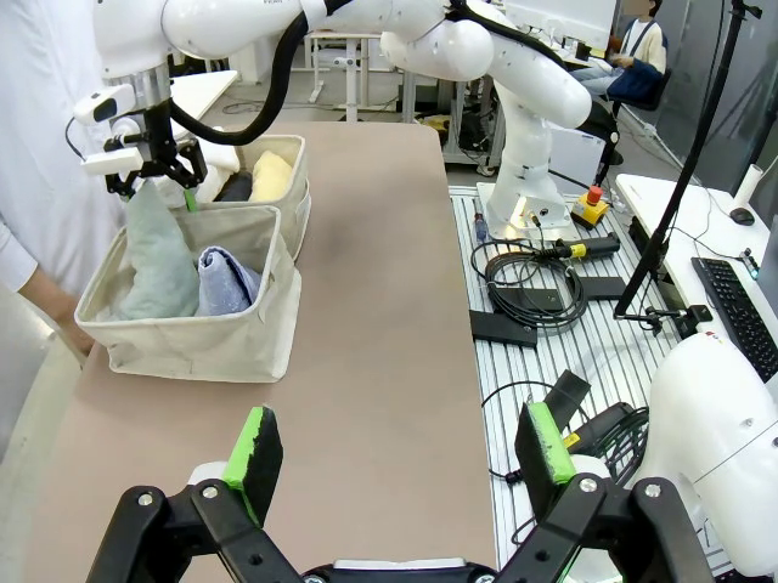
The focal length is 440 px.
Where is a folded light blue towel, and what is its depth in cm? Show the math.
Pixel: (229, 277)
Edge pixels: (228, 313), (230, 252)
Size in the image = sqrt((230 - 228)**2 + (313 - 252)**2) = 61 px
Physical size ~ 7.0 cm
Depth = focal length * physical size / size in the image = 440 * 7.0 / 61 = 50.5 cm
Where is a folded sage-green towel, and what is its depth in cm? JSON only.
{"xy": [158, 261], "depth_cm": 55.7}
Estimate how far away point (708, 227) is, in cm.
101.0
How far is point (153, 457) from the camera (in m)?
0.485
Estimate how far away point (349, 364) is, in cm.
60.0
